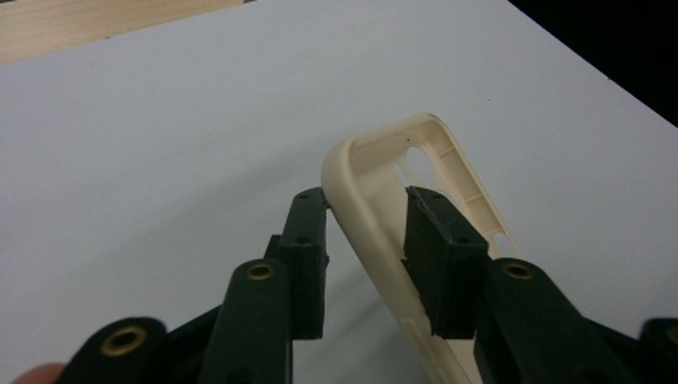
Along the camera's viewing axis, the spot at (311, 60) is 292mm out.
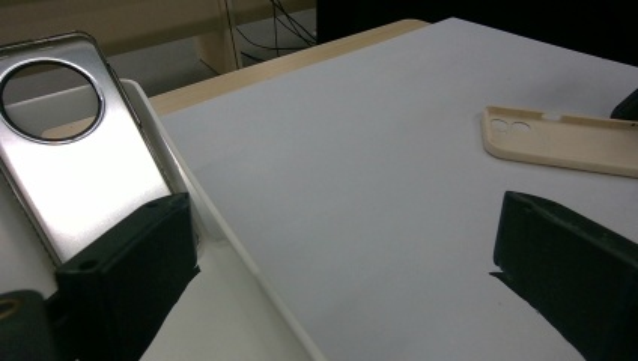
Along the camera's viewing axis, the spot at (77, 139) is 212mm out.
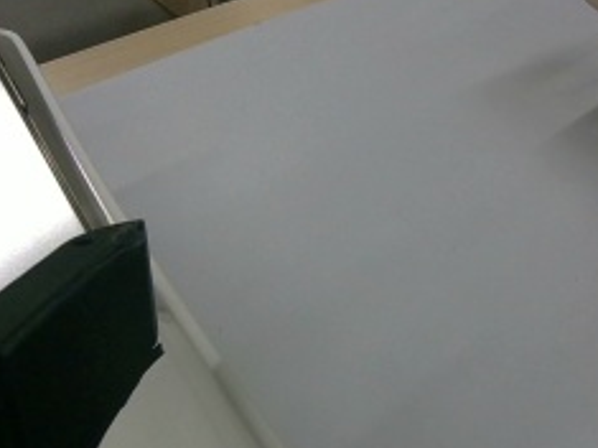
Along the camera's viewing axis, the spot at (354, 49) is 387mm out.
